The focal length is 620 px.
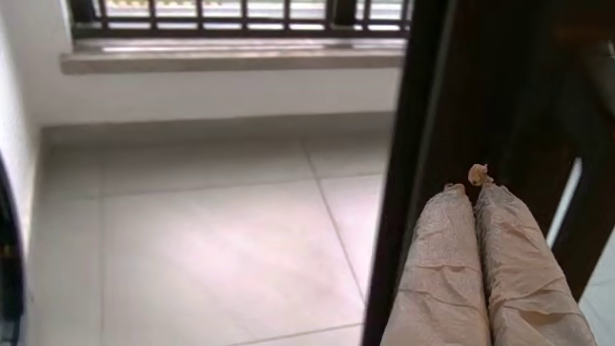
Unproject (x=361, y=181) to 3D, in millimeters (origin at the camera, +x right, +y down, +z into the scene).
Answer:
(188, 31, 2083)

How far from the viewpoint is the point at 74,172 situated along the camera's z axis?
79.85 inches

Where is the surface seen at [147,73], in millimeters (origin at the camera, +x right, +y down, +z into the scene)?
(-487, -304, 2118)

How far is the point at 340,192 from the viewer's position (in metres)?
2.03

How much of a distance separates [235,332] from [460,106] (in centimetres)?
135.7

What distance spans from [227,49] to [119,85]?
0.35 meters

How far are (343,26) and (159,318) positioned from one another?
1.27 metres

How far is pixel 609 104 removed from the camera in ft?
0.70

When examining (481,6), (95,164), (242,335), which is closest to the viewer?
(481,6)

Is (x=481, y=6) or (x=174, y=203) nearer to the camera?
(x=481, y=6)

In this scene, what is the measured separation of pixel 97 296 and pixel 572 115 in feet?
5.12

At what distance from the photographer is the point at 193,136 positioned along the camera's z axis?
2.22 metres

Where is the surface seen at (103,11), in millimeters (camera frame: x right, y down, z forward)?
(-628, -502, 2177)

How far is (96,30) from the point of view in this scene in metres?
2.17

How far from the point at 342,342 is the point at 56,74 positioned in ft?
4.03

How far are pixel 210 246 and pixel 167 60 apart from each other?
25.62 inches

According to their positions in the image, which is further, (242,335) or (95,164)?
(95,164)

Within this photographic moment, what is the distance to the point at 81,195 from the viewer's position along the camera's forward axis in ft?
6.38

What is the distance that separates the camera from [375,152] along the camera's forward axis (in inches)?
86.63

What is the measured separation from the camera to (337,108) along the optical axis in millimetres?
2261

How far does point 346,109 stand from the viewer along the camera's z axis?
7.452 ft

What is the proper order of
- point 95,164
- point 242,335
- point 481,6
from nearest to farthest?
point 481,6 → point 242,335 → point 95,164

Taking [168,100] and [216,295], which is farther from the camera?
[168,100]
